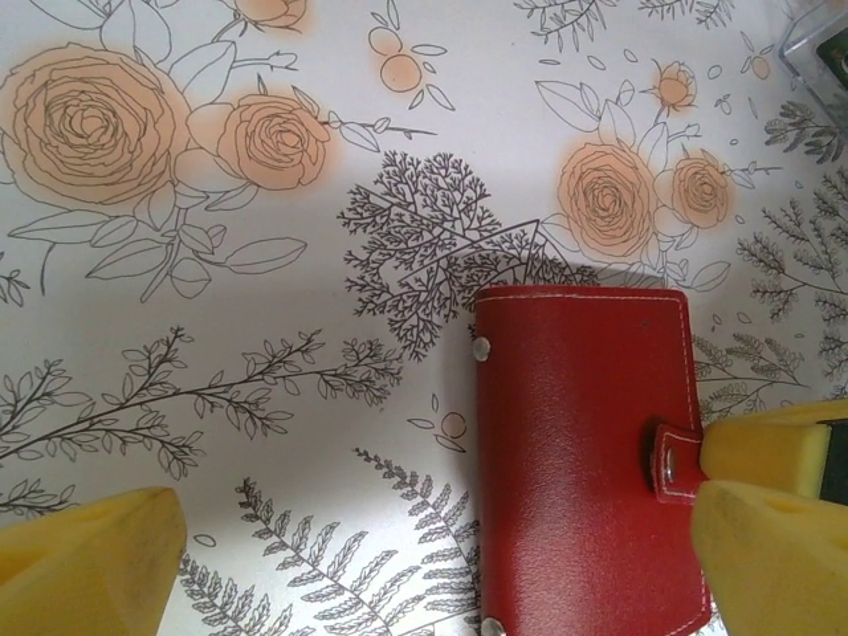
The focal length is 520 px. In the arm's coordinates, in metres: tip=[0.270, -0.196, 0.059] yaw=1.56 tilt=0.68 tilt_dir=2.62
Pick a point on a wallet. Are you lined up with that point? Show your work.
Wallet: at (590, 423)
Going straight down, the gripper lands at: (374, 471)
Offset right in the picture ≈ 0.056 m
Offset up in the picture ≈ 0.012 m
Picture right, in the arm's axes = (cos(yaw), sin(yaw)) = (cos(1.56), sin(1.56)) = (0.011, 1.000)
Picture up, in the arm's axes = (-sin(yaw), cos(yaw)) = (-1.000, 0.011)
Move = offset right × picture right + offset up × picture up = 0.056 × (0.011, 1.000) + 0.012 × (-1.000, 0.011) = (-0.011, 0.056) m
Goal = tip + move = (0.270, -0.196) + (-0.011, 0.056) = (0.259, -0.140) m
Length of the move = √((-0.011)² + 0.056²) = 0.057 m
Lined up (within 0.02 m)? 0.057 ≥ 0.02, so no
